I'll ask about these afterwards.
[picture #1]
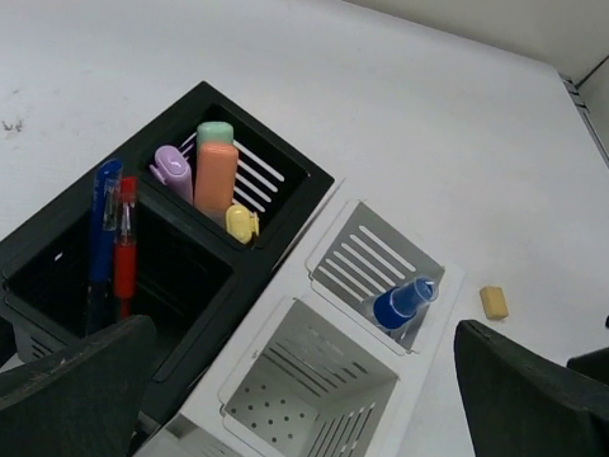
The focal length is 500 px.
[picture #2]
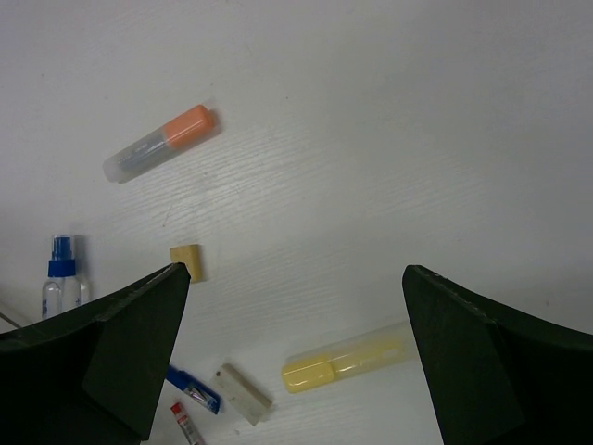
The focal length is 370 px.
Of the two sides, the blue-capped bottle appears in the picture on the left.
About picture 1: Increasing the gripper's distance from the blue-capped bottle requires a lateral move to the left.
